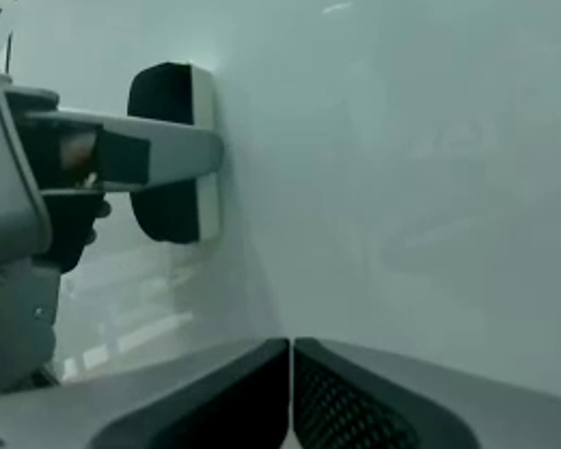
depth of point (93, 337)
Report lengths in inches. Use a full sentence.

Seen from the camera, point (93, 337) lies at a depth of 13.5 inches.

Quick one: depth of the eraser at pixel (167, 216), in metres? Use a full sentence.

Relative to the camera, the eraser at pixel (167, 216) sits at a depth of 0.193 metres.

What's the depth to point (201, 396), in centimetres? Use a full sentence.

Point (201, 396) lies at roughly 7.2 centimetres from the camera.

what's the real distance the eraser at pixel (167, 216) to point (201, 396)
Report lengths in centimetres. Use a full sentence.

A straight line from the eraser at pixel (167, 216) to point (201, 396) would be 13.8 centimetres long.

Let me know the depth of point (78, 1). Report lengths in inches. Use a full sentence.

The camera is separated from point (78, 1) by 11.1 inches.

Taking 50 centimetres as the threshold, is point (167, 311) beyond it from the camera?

no

